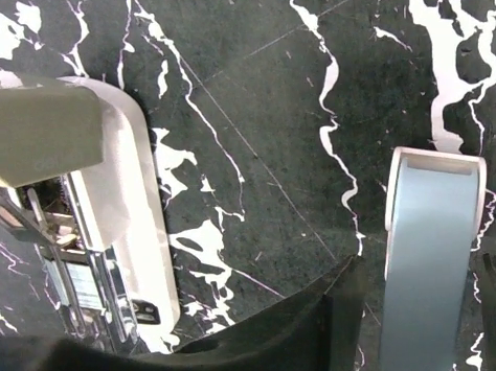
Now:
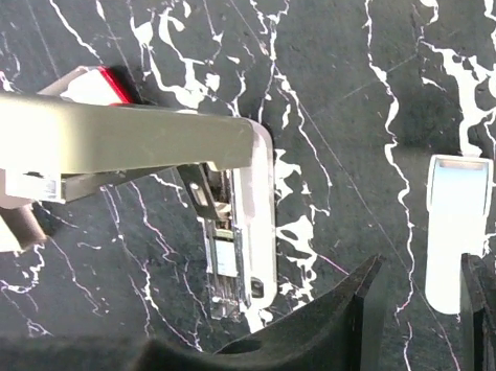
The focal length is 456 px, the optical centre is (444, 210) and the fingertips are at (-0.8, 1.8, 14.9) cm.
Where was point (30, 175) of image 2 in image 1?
out of view
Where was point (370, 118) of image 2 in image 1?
[296, 87]
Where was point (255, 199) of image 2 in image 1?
[127, 199]
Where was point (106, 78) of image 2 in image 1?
out of view
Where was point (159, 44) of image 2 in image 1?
out of view
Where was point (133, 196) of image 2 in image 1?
out of view
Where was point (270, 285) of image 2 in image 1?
[169, 307]
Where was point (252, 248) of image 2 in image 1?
[133, 263]
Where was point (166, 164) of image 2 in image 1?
out of view
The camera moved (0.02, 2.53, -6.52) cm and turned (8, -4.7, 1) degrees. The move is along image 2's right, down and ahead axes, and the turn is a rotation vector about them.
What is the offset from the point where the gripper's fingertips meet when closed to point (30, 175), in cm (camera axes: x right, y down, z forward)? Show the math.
Same point in image 1: out of view, so can't triangulate
Depth by eye ≈ 10.8 cm
Right of the camera ≈ -10.0 cm
Down from the camera ≈ -0.8 cm
Offset = (right, down, depth) − fingertips = (-10.0, -0.8, 10.8) − (-0.8, 1.8, 14.9) = (-9.2, -2.6, -4.1) cm
Between the fingers? no
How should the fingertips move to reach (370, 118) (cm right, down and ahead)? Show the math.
Same point in image 1: (296, 87)
Lens distortion: small
Without the rotation = (296, 87) rotated by (-8, 4.7, -1) degrees = (338, 157)
Disparity in y = 157 − 118 = 39 px
Pixels from centre = 157 − 210 = -53 px
Depth = (focal length × move down − pixels from centre × move ahead) / disparity = (456 × 2.53 − (-53) × (-6.52)) / 39 = (1153.68 − 345.56) / 39 = 808.12 / 39 = 20.7 cm
Right of the camera = (x − centre x) × depth / focal length = (370 − 444) × 20.7 / 456 = -3.4 cm
Down from the camera = (y − centre y) × depth / focal length = (118 − 210) × 20.7 / 456 = -4.2 cm
Offset = (right, down, depth) − fingertips = (-3.4, -4.2, 20.7) − (-0.8, 1.8, 14.9) = (-2.6, -6.0, 5.8) cm
Between the fingers? no
